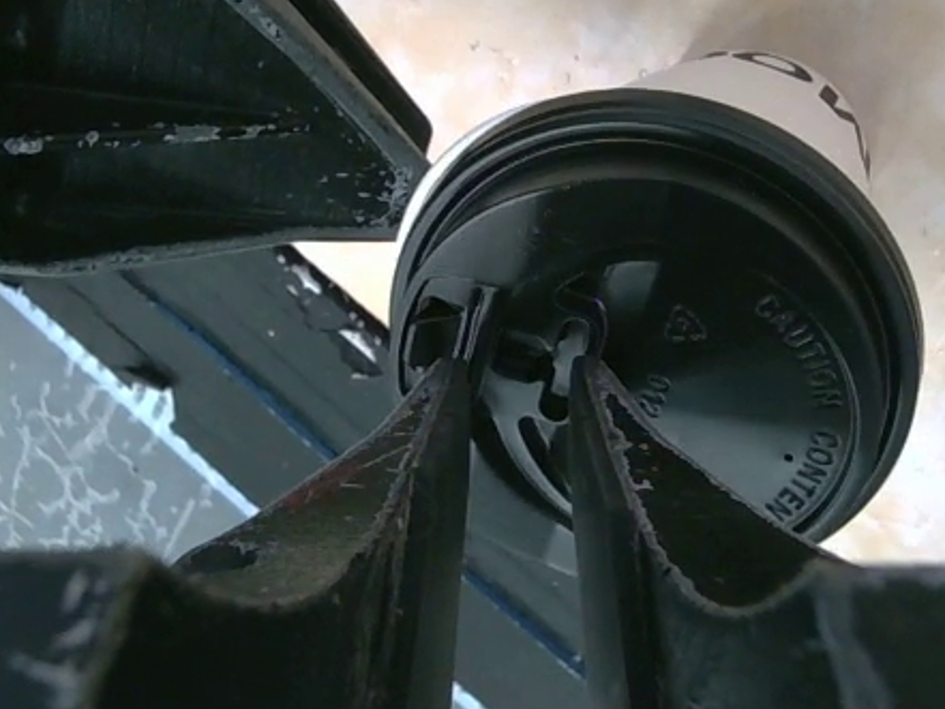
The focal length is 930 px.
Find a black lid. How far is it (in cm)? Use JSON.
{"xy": [680, 247], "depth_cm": 13.4}
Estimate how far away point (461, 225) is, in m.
0.143
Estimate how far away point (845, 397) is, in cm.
13.6
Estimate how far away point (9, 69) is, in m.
0.125
